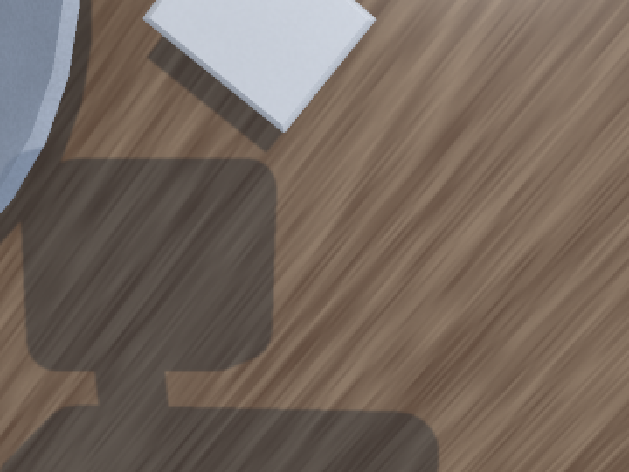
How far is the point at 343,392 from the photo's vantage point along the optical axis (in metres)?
0.172

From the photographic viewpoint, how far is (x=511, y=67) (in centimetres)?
14.7

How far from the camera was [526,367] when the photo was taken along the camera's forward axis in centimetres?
16.8

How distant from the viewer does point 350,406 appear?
0.173 m

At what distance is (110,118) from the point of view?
155 mm

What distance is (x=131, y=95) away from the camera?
153 millimetres

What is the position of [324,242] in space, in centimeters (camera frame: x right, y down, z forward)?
(0.2, 0.1, 16.1)

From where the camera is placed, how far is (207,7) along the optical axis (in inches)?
4.79

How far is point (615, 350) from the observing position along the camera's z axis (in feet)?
0.542

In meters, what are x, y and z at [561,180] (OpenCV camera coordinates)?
(0.056, -0.012, 0.154)
